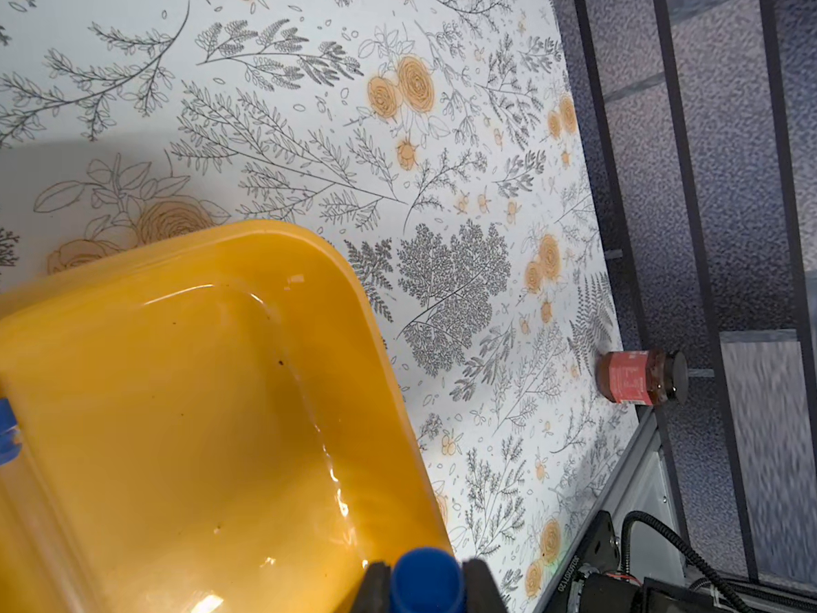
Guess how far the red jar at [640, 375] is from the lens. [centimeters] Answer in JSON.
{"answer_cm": 50.4}
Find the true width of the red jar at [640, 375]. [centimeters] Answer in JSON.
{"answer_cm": 5.6}
